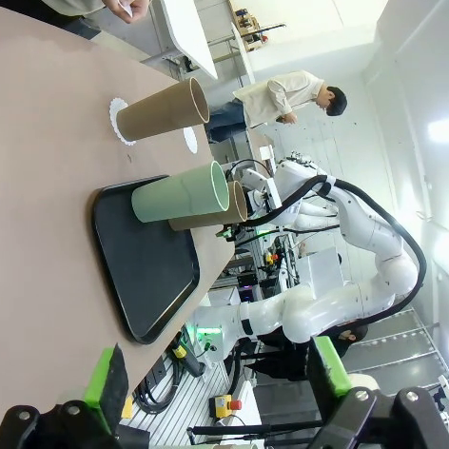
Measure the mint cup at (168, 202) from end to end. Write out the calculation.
Actual size ≈ 17.1 cm
Edges: (136, 214), (226, 183)
Apparent size = √((226 − 136)² + (214 − 183)²) = 95 px
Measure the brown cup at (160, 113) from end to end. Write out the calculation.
Actual size ≈ 17.0 cm
Edges: (119, 130), (205, 97)
Apparent size = √((205 − 119)² + (130 − 97)²) = 92 px
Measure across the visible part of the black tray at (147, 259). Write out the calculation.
Actual size ≈ 26.5 cm
Edges: (124, 183), (169, 320)
Apparent size = √((169 − 124)² + (320 − 183)²) = 144 px
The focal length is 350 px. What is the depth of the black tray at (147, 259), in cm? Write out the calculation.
Distance = focal length × actual size ÷ apparent size = 350 × 26.5 ÷ 144 = 64.4 cm
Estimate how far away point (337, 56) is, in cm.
370.6
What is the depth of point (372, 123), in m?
4.717
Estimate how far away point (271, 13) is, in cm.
427.6
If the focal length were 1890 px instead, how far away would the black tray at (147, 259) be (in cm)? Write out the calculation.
Distance = focal length × actual size ÷ apparent size = 1890 × 26.5 ÷ 144 = 347.8 cm
